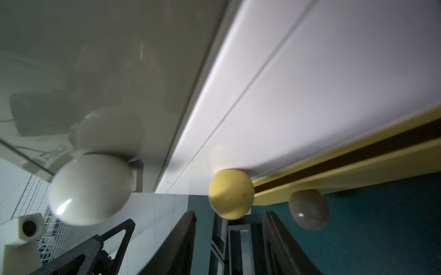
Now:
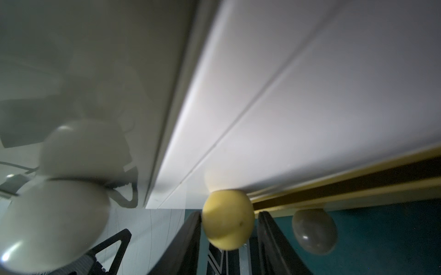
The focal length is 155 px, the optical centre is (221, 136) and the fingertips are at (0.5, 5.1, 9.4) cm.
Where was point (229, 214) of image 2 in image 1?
[233, 188]
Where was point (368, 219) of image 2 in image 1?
[358, 199]
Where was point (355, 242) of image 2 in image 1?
[347, 220]
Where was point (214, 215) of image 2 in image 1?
[220, 188]
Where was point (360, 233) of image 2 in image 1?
[351, 212]
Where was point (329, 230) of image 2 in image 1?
[322, 207]
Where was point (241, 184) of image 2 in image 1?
[243, 164]
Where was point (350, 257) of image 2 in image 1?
[342, 234]
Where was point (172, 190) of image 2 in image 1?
[183, 169]
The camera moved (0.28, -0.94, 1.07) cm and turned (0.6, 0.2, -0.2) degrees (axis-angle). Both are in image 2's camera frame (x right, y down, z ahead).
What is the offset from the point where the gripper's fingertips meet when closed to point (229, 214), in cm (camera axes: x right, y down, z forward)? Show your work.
In image 1: (233, 188)
Lens distortion: small
With the camera's turn undone = (233, 188) rotated by (-0.6, -0.2, 0.2) degrees = (232, 190)
Parallax in y = 190 - 214 = -24 px
Pixels from centre = 190 - 136 = 54 px
Depth = (focal length * move down - pixels from centre * move ahead) / parallax = (155 * (-0.94) - 54 * 1.07) / (-24) = (-145.7 - 57.78) / (-24) = -203.48 / (-24) = 8.5 cm
Right of the camera ≈ 0.4 cm
Down from the camera ≈ 4.0 cm
Offset = (right, down, depth) - fingertips = (0.4, 4.0, 8.5) - (0.5, 5.1, 9.4) = (-0.1, -1.1, -0.9) cm
Is that point where the fingertips would close? maybe
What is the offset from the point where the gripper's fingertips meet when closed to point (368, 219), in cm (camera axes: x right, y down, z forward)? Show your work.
In image 1: (358, 199)
Lens distortion: small
With the camera's turn undone = (358, 199) rotated by (-0.6, -0.2, 0.2) degrees = (357, 201)
Parallax in y = 201 - 219 = -18 px
Pixels from centre = 201 - 136 = 65 px
Depth = (focal length * move down - pixels from centre * move ahead) / parallax = (155 * (-0.94) - 65 * 1.07) / (-18) = (-145.7 - 69.55) / (-18) = -215.25 / (-18) = 12.0 cm
Right of the camera ≈ 11.4 cm
Down from the camera ≈ 6.1 cm
Offset = (right, down, depth) - fingertips = (11.4, 6.1, 12.0) - (0.5, 5.1, 9.4) = (10.9, 1.0, 2.6) cm
Is that point where the fingertips would close? no
